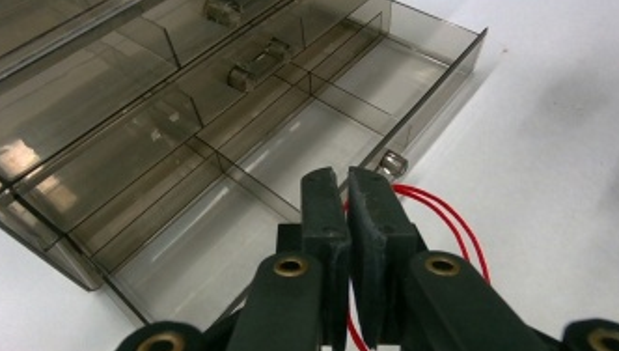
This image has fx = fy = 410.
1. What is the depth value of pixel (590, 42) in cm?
26.4 centimeters
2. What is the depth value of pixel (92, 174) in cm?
15.3 centimeters
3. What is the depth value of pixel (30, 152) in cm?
13.1 centimeters
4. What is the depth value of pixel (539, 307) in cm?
16.8 centimeters
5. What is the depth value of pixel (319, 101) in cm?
24.8 centimeters
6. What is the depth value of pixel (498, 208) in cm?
19.7 centimeters
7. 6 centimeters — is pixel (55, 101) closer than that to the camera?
No
